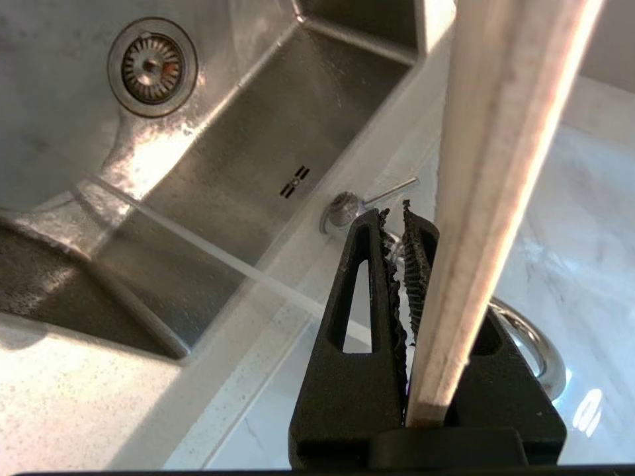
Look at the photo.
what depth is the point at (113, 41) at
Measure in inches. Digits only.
18.8

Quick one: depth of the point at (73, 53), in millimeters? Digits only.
454

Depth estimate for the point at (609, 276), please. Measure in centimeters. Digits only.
51.6

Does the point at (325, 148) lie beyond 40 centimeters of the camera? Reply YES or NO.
YES

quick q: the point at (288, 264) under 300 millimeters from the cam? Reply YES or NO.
NO

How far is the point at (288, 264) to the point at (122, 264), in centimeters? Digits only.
21.1

